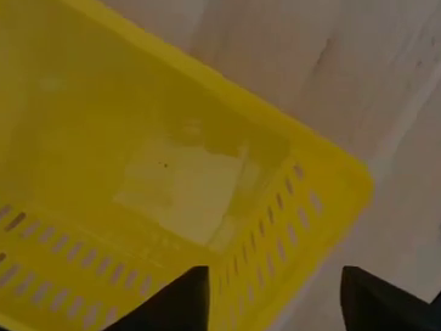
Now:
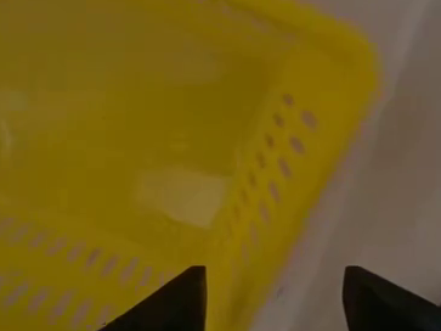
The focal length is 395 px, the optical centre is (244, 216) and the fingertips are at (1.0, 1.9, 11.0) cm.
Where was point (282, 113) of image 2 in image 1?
[292, 181]
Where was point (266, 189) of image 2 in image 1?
[273, 242]
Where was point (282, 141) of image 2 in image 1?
[290, 206]
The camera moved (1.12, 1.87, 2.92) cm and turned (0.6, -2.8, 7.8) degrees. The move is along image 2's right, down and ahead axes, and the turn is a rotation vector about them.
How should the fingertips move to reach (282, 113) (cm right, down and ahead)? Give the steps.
Same point in image 1: (292, 181)
Lens distortion: small
Without the rotation = (292, 181) rotated by (-0.6, 2.8, -7.8) degrees = (307, 177)
Parallax in y = 177 - 113 = 64 px
Pixels from centre = 177 - 216 = -39 px
Depth = (focal length · move down - pixels from centre · move ahead) / parallax = (395 · 1.87 - (-39) · 2.92) / 64 = (738.65 - (-113.88)) / 64 = 852.53 / 64 = 13.3 cm
Right of the camera = (x - centre x) · depth / focal length = (282 - 244) · 13.3 / 395 = 1.3 cm
Down from the camera = (y - centre y) · depth / focal length = (113 - 216) · 13.3 / 395 = -3.5 cm
From the fingertips = (right, down, depth) - fingertips = (1.3, -3.5, 13.3) - (1.0, 1.9, 11.0) = (0.3, -5.4, 2.3) cm
Would the fingertips close on that exact spot? no
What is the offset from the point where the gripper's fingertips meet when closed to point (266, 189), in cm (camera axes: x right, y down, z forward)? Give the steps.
Same point in image 1: (273, 242)
Lens distortion: small
Without the rotation = (273, 242) rotated by (-0.6, 2.8, -7.8) degrees = (296, 241)
Parallax in y = 241 - 189 = 52 px
Pixels from centre = 241 - 216 = 25 px
Depth = (focal length · move down - pixels from centre · move ahead) / parallax = (395 · 1.87 - 25 · 2.92) / 52 = (738.65 - 73) / 52 = 665.65 / 52 = 12.8 cm
Right of the camera = (x - centre x) · depth / focal length = (266 - 244) · 12.8 / 395 = 0.7 cm
Down from the camera = (y - centre y) · depth / focal length = (189 - 216) · 12.8 / 395 = -0.9 cm
From the fingertips = (right, down, depth) - fingertips = (0.7, -0.9, 12.8) - (1.0, 1.9, 11.0) = (-0.3, -2.8, 1.8) cm
Would the fingertips close on that exact spot? no
